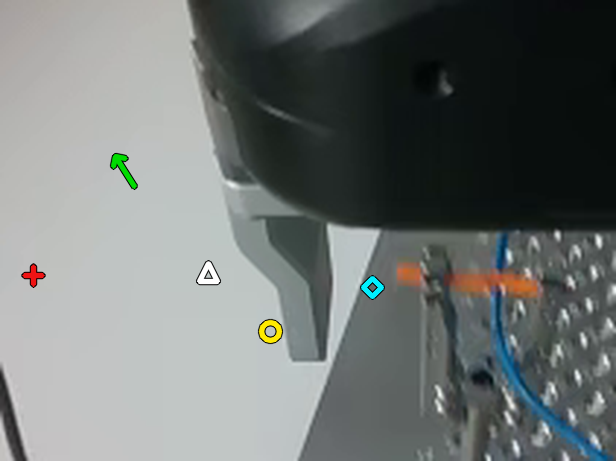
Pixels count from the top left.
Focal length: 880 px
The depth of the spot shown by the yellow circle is 16 inches.
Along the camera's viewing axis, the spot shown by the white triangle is 17 inches out.
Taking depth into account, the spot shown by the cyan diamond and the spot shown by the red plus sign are 6 inches apart.
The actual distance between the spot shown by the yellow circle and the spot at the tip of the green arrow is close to 6 inches.
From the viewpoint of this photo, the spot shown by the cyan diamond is 16 inches away.
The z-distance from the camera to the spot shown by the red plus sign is 17 inches.
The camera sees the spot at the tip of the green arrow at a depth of 19 inches.
